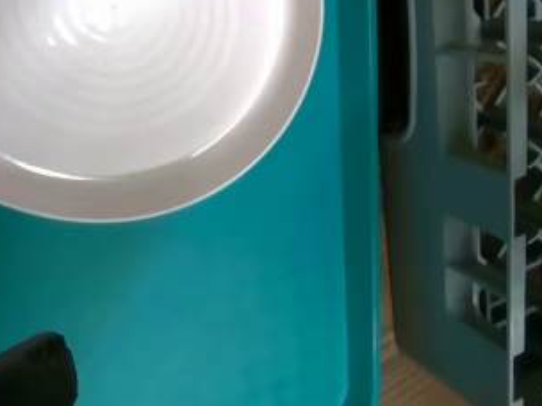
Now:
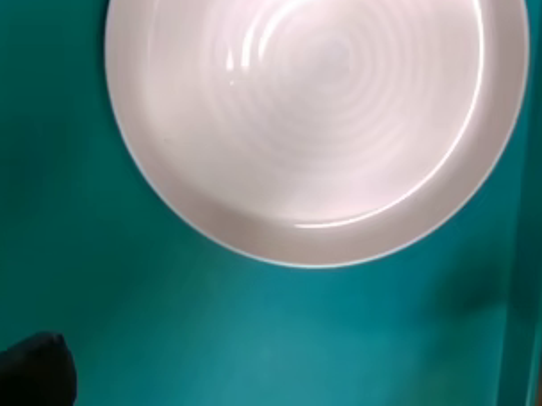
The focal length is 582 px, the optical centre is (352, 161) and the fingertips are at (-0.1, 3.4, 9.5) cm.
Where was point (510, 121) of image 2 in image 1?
[315, 46]
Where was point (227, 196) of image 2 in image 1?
[33, 165]
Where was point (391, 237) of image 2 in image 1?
[212, 178]
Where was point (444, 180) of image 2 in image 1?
[259, 114]
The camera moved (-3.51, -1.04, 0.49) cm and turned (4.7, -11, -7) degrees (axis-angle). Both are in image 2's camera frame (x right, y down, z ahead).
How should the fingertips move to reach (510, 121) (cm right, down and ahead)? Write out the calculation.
Same point in image 1: (315, 46)
Lens distortion: small
With the camera's turn undone = (315, 46) rotated by (-4.7, 11, 7) degrees = (438, 97)
Shift in x = 438 - 510 = -72 px
Pixels from centre = 438 - 352 = 86 px
Depth = (focal length * move right - pixels from centre * move ahead) / shift = (582 * (-3.51) - 86 * 0.49) / (-72) = (-2042.82 - 42.14) / (-72) = -2084.96 / (-72) = 29.0 cm
Right of the camera = (x - centre x) * depth / focal length = (510 - 352) * 29.0 / 582 = 7.9 cm
Down from the camera = (y - centre y) * depth / focal length = (121 - 161) * 29.0 / 582 = -2.0 cm
From the fingertips = (right, down, depth) - fingertips = (7.9, -2.0, 29.0) - (-0.1, 3.4, 9.5) = (8.0, -5.4, 19.5) cm
Between the fingers? no
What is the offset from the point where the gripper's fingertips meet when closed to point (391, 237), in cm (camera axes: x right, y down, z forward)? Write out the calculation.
Same point in image 1: (212, 178)
Lens distortion: small
With the camera's turn undone = (212, 178) rotated by (-4.7, 11, 7) degrees = (322, 215)
Shift in x = 322 - 391 = -69 px
Pixels from centre = 322 - 352 = -30 px
Depth = (focal length * move right - pixels from centre * move ahead) / shift = (582 * (-3.51) - (-30) * 0.49) / (-69) = (-2042.82 - (-14.7)) / (-69) = -2028.12 / (-69) = 29.4 cm
Right of the camera = (x - centre x) * depth / focal length = (391 - 352) * 29.4 / 582 = 2.0 cm
Down from the camera = (y - centre y) * depth / focal length = (237 - 161) * 29.4 / 582 = 3.8 cm
From the fingertips = (right, down, depth) - fingertips = (2.0, 3.8, 29.4) - (-0.1, 3.4, 9.5) = (2.1, 0.4, 19.9) cm
Between the fingers? no
